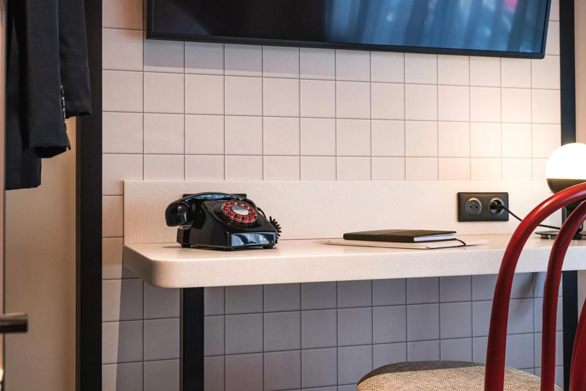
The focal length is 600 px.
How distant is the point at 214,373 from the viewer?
1734mm

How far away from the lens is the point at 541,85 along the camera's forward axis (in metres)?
1.98

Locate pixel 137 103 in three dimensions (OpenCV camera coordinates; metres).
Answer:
(-0.43, -0.25, 1.65)

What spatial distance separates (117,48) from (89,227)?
497 millimetres

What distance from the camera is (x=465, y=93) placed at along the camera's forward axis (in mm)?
1919

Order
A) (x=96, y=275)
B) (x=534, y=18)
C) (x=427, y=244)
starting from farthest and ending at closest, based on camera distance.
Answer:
(x=534, y=18), (x=96, y=275), (x=427, y=244)

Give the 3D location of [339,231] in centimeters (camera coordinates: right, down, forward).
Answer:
(14, 11, 176)

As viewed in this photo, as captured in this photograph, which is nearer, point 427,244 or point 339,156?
point 427,244

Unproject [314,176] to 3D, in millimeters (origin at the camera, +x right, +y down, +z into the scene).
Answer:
(65, -57, 1784)

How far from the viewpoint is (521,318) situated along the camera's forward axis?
198 centimetres

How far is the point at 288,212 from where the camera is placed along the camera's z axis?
1724mm

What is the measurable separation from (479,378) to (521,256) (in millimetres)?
277

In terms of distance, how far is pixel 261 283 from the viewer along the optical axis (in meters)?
1.13

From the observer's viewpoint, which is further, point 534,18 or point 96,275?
point 534,18

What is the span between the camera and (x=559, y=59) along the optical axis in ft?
6.54

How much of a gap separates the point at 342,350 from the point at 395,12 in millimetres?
1039

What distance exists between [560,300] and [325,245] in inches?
39.6

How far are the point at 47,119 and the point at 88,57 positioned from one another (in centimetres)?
76

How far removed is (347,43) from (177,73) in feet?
1.66

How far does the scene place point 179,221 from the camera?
1.35 metres

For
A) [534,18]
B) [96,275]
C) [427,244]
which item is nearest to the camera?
[427,244]

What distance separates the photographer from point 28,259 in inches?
67.0
